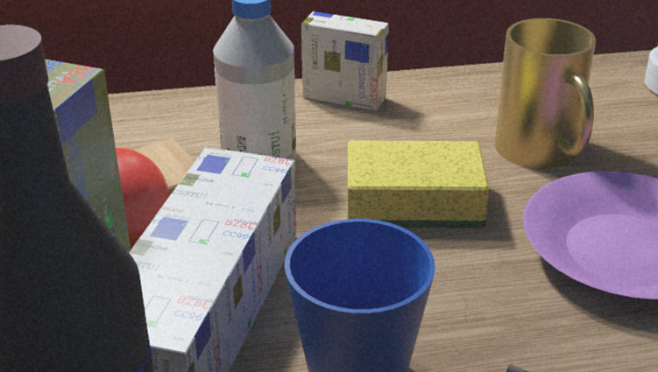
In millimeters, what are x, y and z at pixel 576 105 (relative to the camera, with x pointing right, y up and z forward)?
(206, 67, 805)

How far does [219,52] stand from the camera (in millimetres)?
773

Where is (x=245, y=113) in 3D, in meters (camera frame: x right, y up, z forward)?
(-0.067, 0.059, 0.784)

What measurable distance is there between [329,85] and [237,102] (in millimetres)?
159

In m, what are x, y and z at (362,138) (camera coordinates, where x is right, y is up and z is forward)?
(0.030, 0.043, 0.874)

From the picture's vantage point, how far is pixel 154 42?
3.734 feet

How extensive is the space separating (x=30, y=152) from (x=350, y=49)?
0.555 meters

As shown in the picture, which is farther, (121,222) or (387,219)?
(387,219)

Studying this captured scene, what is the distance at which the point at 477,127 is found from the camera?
89.0 centimetres

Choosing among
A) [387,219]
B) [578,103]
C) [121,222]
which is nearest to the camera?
[121,222]

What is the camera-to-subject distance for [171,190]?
0.757 metres

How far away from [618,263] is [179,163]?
0.351 metres

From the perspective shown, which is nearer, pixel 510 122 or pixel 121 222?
pixel 121 222

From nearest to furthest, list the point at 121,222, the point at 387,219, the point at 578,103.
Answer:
the point at 121,222 → the point at 387,219 → the point at 578,103

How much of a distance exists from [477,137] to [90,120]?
0.390 m

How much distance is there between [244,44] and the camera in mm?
760

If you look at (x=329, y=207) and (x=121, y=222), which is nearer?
(x=121, y=222)

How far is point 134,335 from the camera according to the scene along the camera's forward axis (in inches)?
16.31

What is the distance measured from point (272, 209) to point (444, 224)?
0.156 metres

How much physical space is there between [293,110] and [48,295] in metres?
0.448

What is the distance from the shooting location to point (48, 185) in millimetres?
372

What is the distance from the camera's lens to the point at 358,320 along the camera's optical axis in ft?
1.794

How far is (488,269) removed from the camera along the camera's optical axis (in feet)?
2.358
